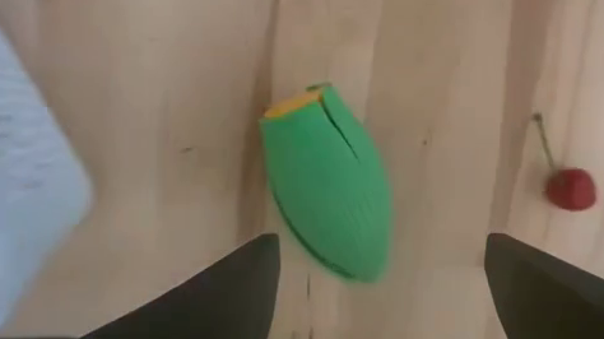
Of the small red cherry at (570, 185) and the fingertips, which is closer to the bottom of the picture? the fingertips
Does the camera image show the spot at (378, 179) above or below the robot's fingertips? above
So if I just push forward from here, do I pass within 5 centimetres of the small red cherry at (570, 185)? nope
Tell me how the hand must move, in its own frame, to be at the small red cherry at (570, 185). right: 11.2 centimetres, down: 3.0 centimetres, forward: 11.6 centimetres
